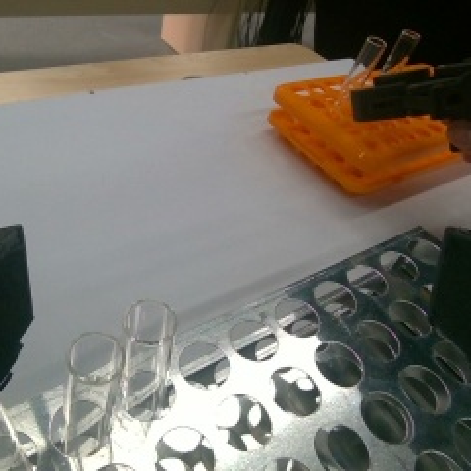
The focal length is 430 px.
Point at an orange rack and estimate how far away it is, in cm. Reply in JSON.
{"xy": [367, 154], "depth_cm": 32.9}
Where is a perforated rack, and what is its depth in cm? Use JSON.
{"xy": [320, 381], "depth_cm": 22.5}
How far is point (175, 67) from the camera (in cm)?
53.9
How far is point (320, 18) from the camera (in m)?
1.441
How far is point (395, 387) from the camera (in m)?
0.228
